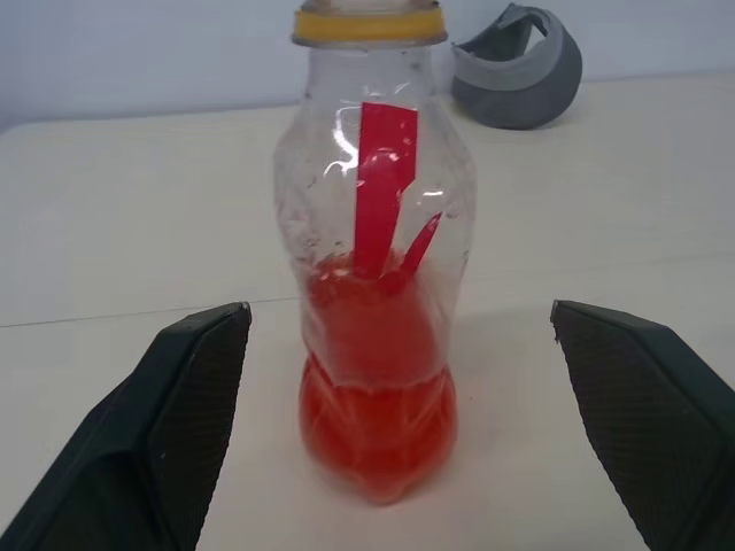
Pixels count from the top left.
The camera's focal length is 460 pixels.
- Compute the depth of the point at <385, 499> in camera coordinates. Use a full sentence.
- From the lens, the point at <385, 499> is about 0.167 meters away.
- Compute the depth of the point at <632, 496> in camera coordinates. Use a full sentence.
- From the lens, the point at <632, 496> is about 0.074 meters away.
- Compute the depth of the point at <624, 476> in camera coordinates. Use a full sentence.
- From the lens, the point at <624, 476> is about 0.075 meters away.
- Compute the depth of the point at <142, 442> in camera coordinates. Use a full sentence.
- From the lens, the point at <142, 442> is about 0.057 meters away.
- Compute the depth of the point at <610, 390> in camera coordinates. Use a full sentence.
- From the lens, the point at <610, 390> is about 0.078 meters away.
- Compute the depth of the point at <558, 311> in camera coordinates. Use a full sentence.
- From the lens, the point at <558, 311> is about 0.105 meters away.
